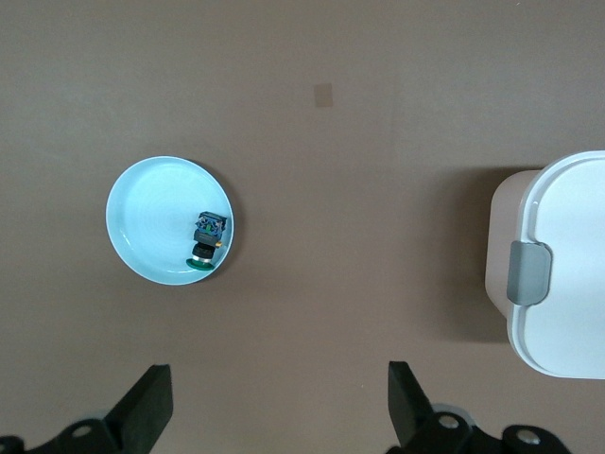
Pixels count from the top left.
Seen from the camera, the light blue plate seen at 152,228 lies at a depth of 0.535 metres.
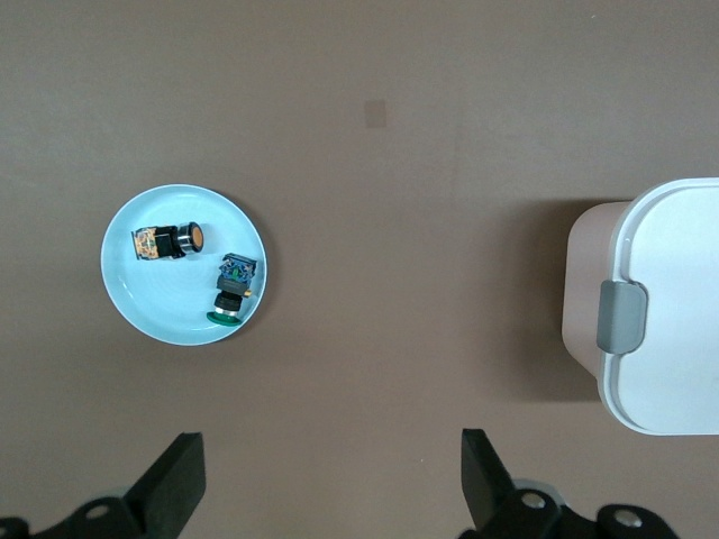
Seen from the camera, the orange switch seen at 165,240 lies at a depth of 0.475 metres.
